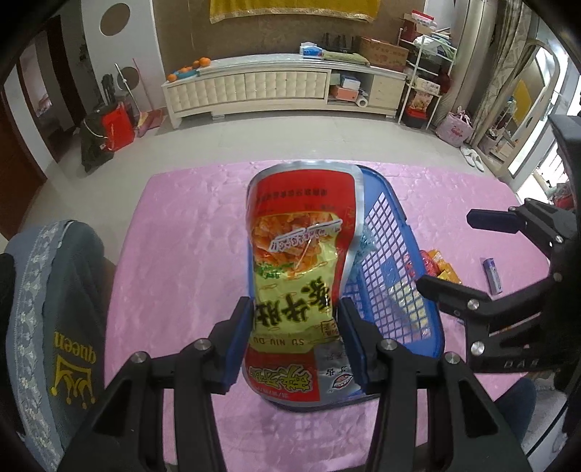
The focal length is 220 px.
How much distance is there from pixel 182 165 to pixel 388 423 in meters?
1.333

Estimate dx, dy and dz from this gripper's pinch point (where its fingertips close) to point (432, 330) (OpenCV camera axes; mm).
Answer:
(134, 50, 42)

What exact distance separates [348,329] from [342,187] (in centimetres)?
7.1

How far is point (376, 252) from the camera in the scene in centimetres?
29.2

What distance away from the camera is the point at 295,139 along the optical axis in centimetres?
121.3

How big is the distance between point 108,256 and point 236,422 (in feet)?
3.335

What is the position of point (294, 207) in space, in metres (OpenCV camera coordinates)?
(0.000, -0.018, 0.112)

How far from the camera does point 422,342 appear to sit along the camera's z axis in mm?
181

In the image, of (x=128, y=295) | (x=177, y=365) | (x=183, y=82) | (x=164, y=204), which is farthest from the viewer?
(x=183, y=82)

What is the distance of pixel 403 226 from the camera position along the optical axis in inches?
9.07

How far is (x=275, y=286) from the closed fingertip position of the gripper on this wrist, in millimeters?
27

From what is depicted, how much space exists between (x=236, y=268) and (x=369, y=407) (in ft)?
0.928

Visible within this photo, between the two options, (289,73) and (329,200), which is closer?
(329,200)

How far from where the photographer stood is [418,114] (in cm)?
131.8

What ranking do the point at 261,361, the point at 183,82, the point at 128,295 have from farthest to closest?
the point at 183,82 > the point at 128,295 > the point at 261,361

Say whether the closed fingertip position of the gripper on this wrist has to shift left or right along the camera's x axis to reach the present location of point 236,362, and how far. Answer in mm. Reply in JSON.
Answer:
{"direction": "left", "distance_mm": 23}

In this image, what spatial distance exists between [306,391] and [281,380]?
16 millimetres

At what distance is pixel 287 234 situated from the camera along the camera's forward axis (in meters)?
0.111

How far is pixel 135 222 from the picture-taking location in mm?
368

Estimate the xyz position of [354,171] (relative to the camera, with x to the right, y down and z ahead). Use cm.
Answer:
(3.3, -3.9, 11.4)

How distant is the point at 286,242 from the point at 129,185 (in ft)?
4.514

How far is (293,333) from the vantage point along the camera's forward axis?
0.107 meters

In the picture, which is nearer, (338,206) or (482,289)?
(338,206)

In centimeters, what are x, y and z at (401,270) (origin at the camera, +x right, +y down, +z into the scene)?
(12.4, 3.2, 23.6)

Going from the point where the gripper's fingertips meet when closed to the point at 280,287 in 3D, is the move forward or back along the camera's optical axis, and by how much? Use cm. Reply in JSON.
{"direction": "back", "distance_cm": 2.3}

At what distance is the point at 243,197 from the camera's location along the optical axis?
15.87 inches
